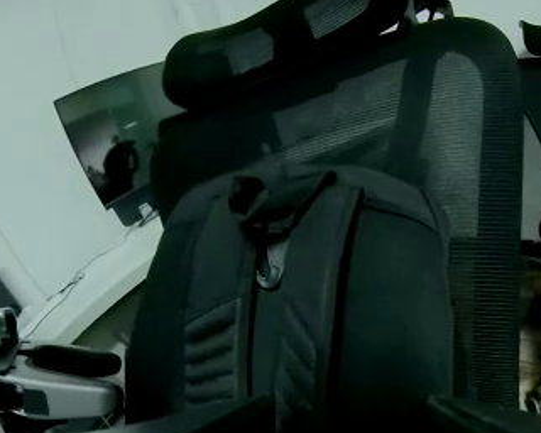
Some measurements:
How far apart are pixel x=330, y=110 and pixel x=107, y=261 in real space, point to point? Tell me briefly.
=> The real-world distance between pixel x=330, y=110 and pixel x=107, y=261 is approximately 67.0cm.
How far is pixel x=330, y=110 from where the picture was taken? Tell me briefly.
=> Pixel x=330, y=110 is at a depth of 30.1cm.
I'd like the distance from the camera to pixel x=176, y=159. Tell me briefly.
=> Along the camera's viewing axis, pixel x=176, y=159 is 43.9cm out.
